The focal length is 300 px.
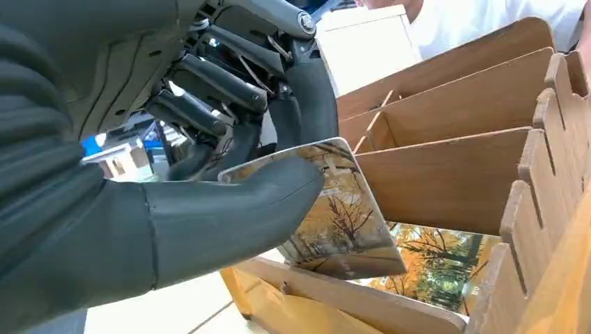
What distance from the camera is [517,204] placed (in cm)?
9.2

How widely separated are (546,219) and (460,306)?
45 millimetres

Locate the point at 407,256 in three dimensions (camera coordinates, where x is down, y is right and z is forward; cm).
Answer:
(4.2, 5.2, 14.9)

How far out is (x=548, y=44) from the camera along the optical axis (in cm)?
15.3

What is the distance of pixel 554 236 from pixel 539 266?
0.02 m

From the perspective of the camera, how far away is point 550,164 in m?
0.11

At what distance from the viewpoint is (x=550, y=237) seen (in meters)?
0.11

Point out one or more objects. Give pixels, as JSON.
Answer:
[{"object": "card", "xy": [335, 208]}]

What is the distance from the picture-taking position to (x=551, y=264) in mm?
107

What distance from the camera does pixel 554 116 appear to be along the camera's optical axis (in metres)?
0.12

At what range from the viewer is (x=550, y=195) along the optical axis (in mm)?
109

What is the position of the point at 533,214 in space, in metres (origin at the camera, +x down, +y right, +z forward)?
(0.014, 0.077, 0.099)

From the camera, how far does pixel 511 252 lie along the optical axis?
0.09 meters

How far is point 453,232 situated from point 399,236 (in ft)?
0.09
